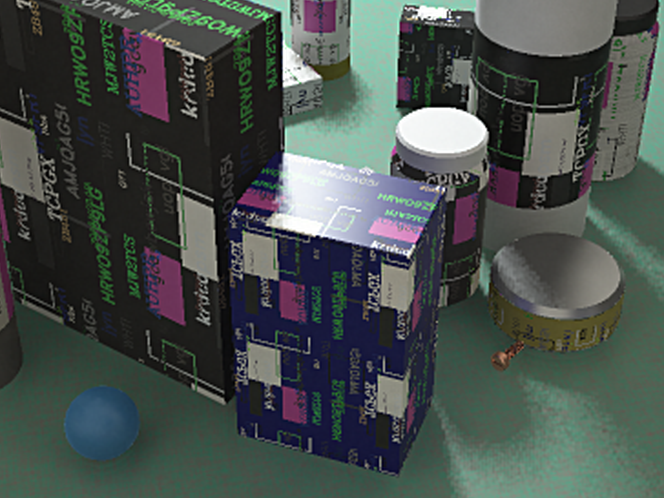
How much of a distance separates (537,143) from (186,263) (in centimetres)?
24.4

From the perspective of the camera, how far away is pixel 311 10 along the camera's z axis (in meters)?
1.029

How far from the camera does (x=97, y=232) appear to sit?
0.758m

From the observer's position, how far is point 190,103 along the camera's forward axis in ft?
2.151

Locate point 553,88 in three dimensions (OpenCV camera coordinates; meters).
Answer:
(0.137, -0.099, 0.804)

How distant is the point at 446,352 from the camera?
809mm

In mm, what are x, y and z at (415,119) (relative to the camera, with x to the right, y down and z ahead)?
(50, -79, 798)

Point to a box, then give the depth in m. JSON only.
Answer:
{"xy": [336, 309], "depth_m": 0.671}

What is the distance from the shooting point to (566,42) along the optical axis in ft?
2.575

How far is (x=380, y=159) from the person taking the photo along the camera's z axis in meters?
0.977

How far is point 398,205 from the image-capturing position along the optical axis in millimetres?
668

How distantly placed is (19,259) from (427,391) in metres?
0.263

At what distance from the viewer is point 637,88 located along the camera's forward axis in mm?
906
